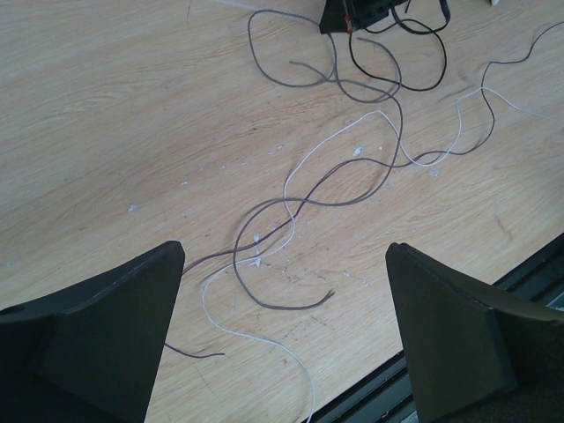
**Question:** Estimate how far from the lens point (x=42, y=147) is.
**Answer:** 16.0 inches

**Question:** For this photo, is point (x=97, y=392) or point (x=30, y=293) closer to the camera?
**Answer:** Point (x=97, y=392)

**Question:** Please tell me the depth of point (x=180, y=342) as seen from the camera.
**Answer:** 15.2 inches

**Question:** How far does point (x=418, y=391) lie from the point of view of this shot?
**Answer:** 4.4 inches

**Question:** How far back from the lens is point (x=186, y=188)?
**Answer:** 16.7 inches

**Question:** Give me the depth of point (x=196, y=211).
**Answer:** 16.5 inches

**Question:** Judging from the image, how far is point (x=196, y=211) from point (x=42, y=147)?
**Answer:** 7.8 inches

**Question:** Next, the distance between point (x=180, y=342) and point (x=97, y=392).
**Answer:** 12.9 inches

